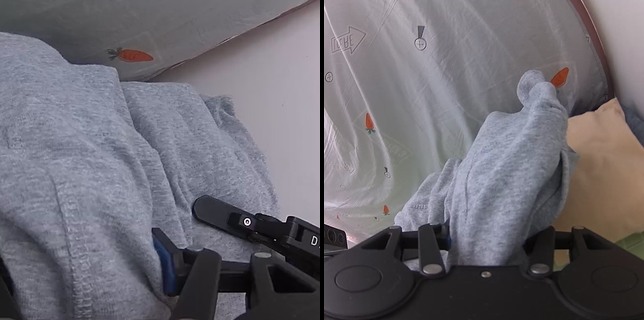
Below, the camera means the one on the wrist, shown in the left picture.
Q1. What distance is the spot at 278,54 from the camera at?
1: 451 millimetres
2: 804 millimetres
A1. 1: 451 millimetres

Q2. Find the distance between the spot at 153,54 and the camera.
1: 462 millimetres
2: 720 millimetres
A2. 1: 462 millimetres

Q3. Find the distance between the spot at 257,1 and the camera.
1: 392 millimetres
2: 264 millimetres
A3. 1: 392 millimetres

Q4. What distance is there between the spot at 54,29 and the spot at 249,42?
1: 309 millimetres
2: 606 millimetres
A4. 1: 309 millimetres

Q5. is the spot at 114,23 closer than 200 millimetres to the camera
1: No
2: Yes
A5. 1: No

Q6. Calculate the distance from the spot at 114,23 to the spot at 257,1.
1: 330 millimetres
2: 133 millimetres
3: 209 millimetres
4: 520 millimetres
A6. 3: 209 millimetres

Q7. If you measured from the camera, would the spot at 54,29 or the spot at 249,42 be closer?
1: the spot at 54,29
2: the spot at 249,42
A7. 1: the spot at 54,29

